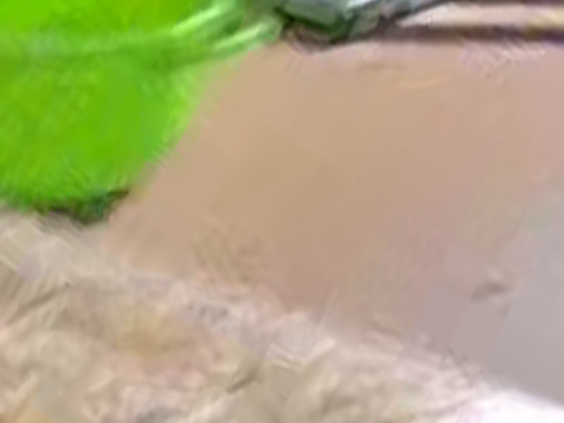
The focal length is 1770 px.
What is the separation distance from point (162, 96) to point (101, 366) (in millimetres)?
246

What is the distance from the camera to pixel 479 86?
43.85 inches

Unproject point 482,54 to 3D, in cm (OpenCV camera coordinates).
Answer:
(12.2, -9.5, 109.5)

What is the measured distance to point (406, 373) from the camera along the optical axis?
55.2 centimetres

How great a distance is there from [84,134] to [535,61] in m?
0.394

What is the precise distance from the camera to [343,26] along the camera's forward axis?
3.438ft

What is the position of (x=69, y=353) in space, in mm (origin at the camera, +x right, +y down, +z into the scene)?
(-68, 45, 560)

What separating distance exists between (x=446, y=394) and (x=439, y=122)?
1.996 feet

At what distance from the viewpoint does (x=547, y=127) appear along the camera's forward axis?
1.098 meters

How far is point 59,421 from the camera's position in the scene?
0.524 m

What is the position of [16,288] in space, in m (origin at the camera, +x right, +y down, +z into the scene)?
(-0.089, 0.026, 0.592)

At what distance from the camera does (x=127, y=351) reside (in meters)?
0.566

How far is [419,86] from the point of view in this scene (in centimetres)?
111.2

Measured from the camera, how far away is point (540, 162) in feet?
3.616

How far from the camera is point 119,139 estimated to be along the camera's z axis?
0.800 m
